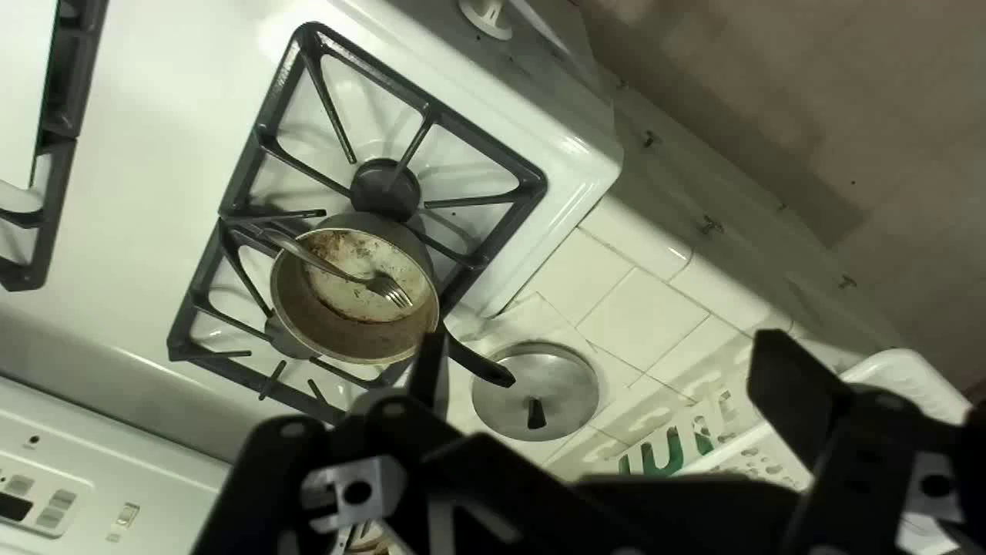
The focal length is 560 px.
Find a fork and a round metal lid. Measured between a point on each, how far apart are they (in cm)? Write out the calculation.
Fork: pixel (381, 284), depth ≈ 58.7 cm
Round metal lid: pixel (539, 409), depth ≈ 67.0 cm
Gap in the image plane ≈ 22.6 cm
Depth gap = 67.0 − 58.7 = 8.3 cm
Total distance = √(gap in the image plane² + depth gap²) = √(22.6² + 8.3²) = 24.1 cm
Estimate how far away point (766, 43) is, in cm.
122.9
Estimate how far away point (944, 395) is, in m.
0.578
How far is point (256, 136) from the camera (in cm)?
52.0
